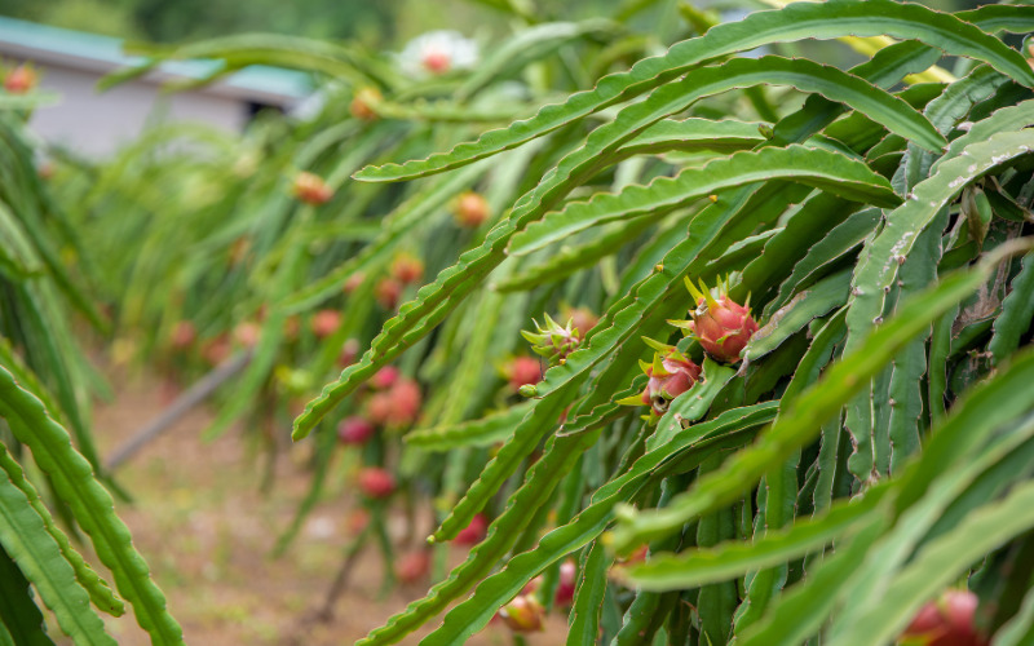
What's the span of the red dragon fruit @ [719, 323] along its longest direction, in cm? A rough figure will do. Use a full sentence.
At full length, the red dragon fruit @ [719, 323] measures close to 10 cm.
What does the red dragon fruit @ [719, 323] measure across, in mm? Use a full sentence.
To grasp the red dragon fruit @ [719, 323], the gripper must open about 71 mm.
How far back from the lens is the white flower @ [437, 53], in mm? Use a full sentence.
The range from the camera to the white flower @ [437, 53] is 3472 mm.
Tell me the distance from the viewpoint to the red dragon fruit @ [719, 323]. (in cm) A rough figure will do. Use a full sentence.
The red dragon fruit @ [719, 323] sits 157 cm from the camera.
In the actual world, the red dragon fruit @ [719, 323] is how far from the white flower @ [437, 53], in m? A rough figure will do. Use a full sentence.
The Euclidean distance from the red dragon fruit @ [719, 323] to the white flower @ [437, 53] measures 2.06 m.
